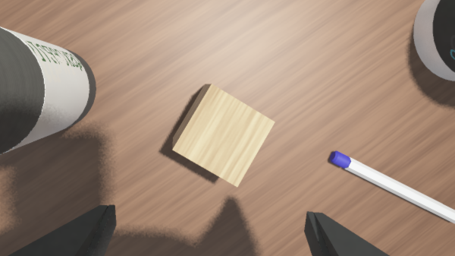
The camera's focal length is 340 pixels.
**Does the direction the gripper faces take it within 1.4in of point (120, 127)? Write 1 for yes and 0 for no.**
0

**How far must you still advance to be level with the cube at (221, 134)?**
4.5cm or so.

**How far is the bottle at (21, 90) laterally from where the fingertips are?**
From here, 5.3cm to the left.

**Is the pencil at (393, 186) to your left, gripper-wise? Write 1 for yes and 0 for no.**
0

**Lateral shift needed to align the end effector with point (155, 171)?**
Just about 3.1cm to the left.

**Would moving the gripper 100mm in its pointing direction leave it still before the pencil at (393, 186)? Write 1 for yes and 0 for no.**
0

